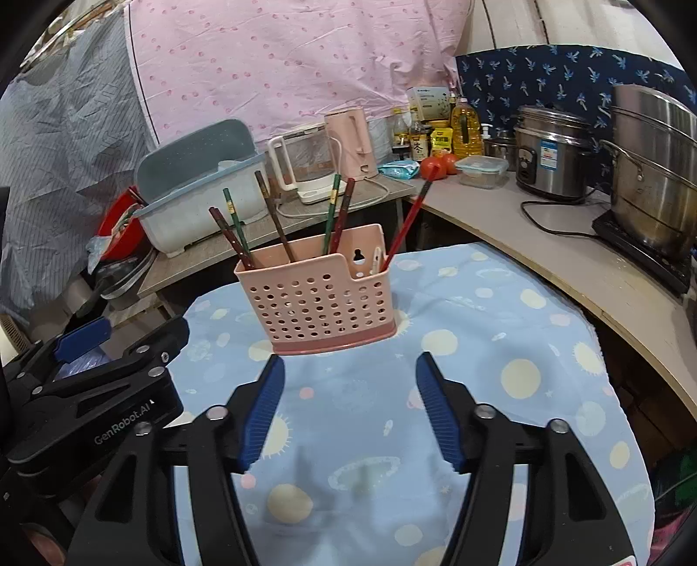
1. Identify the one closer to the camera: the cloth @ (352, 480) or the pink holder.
the cloth
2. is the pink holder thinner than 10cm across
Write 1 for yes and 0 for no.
0
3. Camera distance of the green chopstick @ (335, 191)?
approximately 32.1cm
